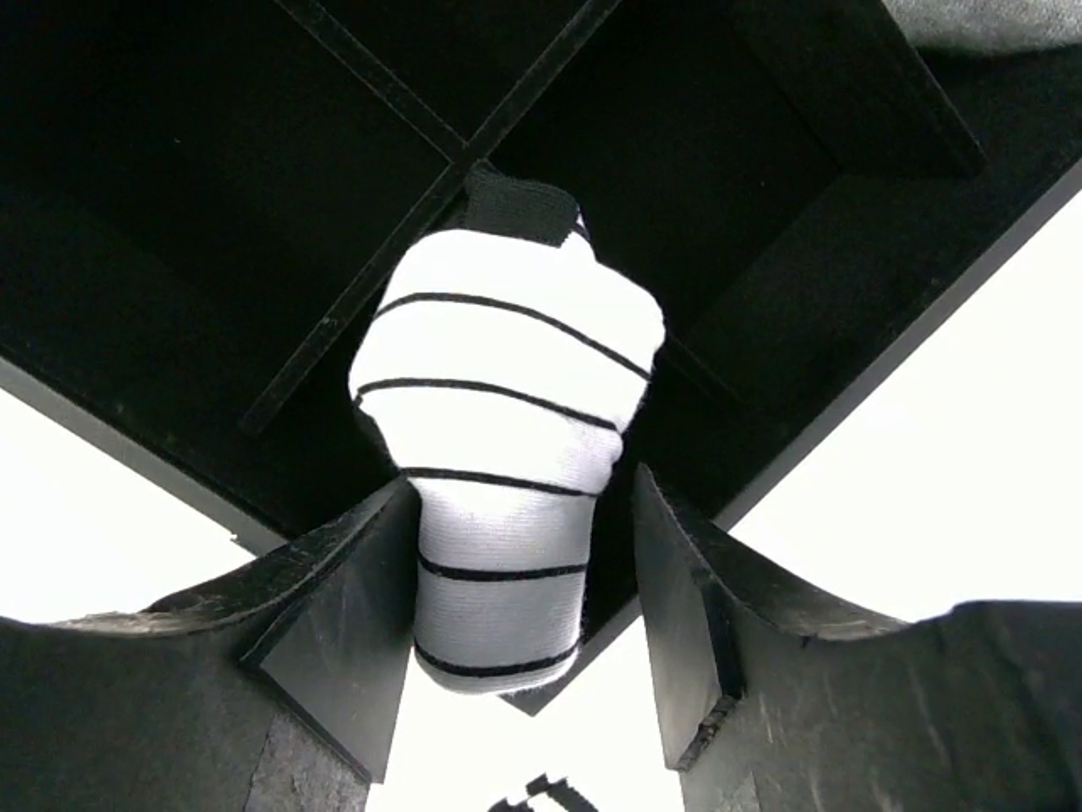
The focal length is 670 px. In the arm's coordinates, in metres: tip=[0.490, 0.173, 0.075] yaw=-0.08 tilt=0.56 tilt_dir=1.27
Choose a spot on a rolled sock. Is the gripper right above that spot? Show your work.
Rolled sock: at (508, 457)
Spot straight below the gripper: (531, 484)
Error right in the picture ~ -0.007 m
Error up in the picture ~ 0.021 m
Picture right, in the arm's axes = (cos(yaw), sin(yaw)) = (cos(-0.08), sin(-0.08)) = (0.997, -0.080)
Picture up, in the arm's axes = (-sin(yaw), cos(yaw)) = (0.080, 0.997)
Move = error right * picture right + error up * picture up = -0.007 * (0.997, -0.080) + 0.021 * (0.080, 0.997) = (-0.005, 0.021) m
Goal = tip + move = (0.490, 0.173) + (-0.005, 0.021) = (0.485, 0.194) m
Length of the move = sqrt((-0.005)**2 + 0.021**2) = 0.022 m
Lined up (within 0.02 m)? 0.022 >= 0.02, so no
